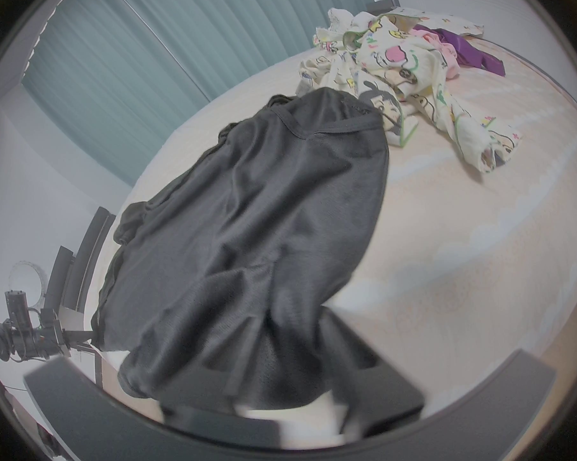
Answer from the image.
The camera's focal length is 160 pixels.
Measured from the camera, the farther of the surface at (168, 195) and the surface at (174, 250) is the surface at (168, 195).
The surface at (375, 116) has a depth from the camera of 0.112 m.
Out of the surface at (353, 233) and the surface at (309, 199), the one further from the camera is the surface at (309, 199).
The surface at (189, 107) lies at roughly 1.135 m from the camera.
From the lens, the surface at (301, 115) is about 0.143 m away.
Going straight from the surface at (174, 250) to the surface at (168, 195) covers 0.166 m.
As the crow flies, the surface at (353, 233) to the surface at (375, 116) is 0.104 m.
